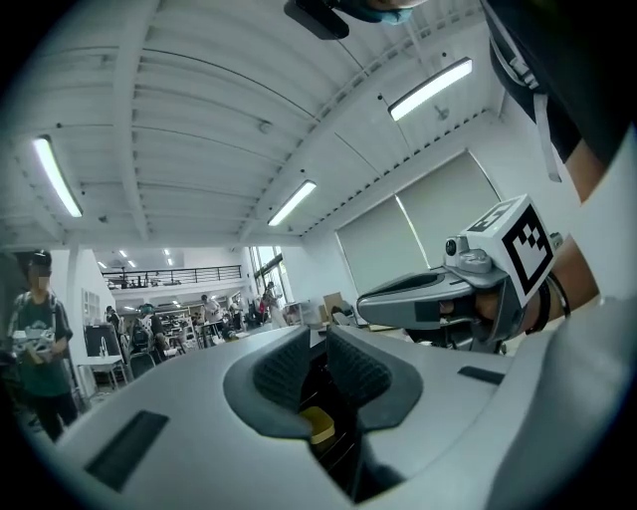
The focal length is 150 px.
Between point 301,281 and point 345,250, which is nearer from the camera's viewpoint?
point 345,250

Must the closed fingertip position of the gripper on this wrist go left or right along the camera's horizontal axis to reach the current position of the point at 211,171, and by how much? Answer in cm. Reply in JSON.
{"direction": "left", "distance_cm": 141.3}

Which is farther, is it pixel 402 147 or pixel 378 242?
pixel 378 242

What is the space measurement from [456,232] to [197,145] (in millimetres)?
4347

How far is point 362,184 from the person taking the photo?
310.4 centimetres

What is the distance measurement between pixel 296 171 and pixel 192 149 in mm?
1460

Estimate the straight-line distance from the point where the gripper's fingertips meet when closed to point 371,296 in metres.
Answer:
0.08

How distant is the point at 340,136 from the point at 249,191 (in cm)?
165.0

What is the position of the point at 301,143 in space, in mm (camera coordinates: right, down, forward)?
(-202, -1434, 1744)

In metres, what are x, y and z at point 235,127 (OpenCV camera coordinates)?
(-0.877, -1.349, 1.245)

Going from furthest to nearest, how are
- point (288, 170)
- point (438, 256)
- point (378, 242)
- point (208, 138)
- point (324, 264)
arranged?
point (324, 264), point (378, 242), point (438, 256), point (288, 170), point (208, 138)

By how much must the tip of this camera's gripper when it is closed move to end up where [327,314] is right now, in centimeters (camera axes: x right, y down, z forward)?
(31.2, 167.2, 390.8)

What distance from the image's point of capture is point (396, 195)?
3.08 metres

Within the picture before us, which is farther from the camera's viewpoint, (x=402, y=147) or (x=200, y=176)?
(x=402, y=147)

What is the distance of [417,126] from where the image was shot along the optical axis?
1.74 metres

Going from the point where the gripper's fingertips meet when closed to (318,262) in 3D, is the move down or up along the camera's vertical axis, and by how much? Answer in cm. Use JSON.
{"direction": "down", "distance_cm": 24.9}

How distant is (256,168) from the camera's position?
6.266 feet

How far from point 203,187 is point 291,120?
155.3 centimetres

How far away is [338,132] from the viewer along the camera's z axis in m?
1.70

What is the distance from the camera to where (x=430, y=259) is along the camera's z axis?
271.4 centimetres

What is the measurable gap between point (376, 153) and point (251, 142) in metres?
2.02

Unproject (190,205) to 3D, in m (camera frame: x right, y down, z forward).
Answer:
(-2.092, -0.777, 2.031)

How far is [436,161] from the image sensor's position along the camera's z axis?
2.25 metres

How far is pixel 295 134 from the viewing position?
1.59 m

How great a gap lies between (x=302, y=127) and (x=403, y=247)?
297.0 cm

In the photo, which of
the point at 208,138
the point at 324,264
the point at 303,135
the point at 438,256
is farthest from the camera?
the point at 324,264

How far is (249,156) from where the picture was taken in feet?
5.52
